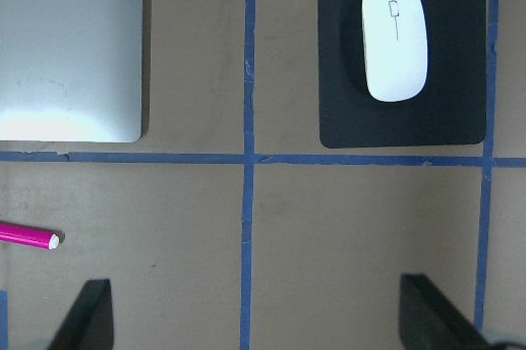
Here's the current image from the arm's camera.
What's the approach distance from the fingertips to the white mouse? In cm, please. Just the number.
29.3
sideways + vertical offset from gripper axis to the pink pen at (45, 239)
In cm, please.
18.4 left and 9.8 down
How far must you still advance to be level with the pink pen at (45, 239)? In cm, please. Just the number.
30.0
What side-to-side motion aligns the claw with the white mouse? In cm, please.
15.2 right
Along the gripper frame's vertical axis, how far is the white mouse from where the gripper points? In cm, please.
9.5 up
